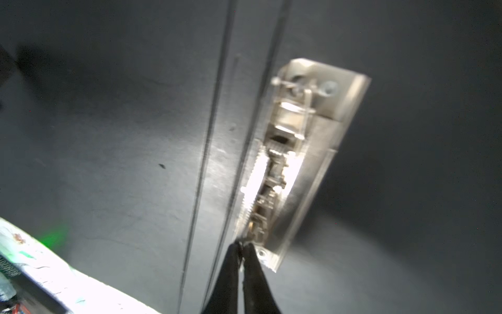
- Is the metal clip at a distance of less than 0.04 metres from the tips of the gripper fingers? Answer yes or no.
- No.
